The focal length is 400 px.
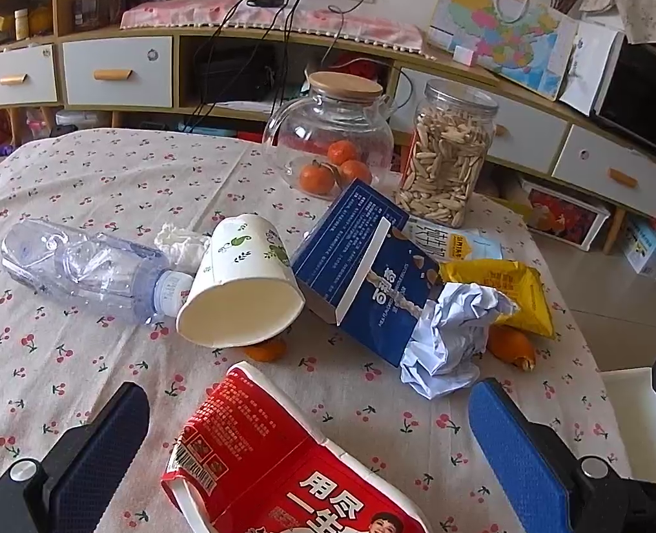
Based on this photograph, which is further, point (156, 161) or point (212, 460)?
point (156, 161)

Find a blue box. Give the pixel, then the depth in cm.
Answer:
(369, 275), 26.7 cm

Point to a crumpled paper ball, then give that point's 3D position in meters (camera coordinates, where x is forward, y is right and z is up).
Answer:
(453, 333), at (0.248, 0.082, -0.043)

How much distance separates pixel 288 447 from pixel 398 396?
101 mm

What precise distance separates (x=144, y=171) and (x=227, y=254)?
0.26 m

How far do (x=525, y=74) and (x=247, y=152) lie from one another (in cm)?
88.3

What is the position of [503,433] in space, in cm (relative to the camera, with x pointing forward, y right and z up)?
(9.2, 4.7, -4.4)

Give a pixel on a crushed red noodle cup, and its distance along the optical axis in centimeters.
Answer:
(298,501), 16.8 centimeters

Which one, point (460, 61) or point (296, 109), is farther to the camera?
point (460, 61)

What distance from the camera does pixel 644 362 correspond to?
0.76 m

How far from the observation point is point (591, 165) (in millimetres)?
908

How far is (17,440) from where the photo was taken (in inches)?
6.93

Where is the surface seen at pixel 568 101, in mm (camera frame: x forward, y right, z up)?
(889, 671, 459)

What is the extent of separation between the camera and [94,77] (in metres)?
0.86

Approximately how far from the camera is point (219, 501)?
149 millimetres

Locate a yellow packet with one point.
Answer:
(505, 288)

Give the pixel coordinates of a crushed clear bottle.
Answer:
(92,269)

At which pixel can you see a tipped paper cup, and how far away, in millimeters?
(243, 288), 227 millimeters

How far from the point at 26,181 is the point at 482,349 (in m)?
0.53

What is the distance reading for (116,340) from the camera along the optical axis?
0.25 metres

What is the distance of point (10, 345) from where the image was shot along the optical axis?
22.6cm

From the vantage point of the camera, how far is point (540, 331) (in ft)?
0.99

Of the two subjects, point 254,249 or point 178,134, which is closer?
point 254,249
